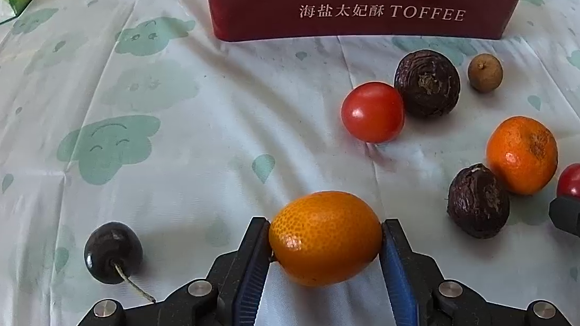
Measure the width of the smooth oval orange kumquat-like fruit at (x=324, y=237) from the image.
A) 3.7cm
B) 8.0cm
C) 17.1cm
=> A)
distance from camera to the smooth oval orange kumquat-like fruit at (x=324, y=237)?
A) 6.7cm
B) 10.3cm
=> B)
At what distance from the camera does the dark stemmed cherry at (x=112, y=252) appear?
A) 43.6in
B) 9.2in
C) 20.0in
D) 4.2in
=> D)
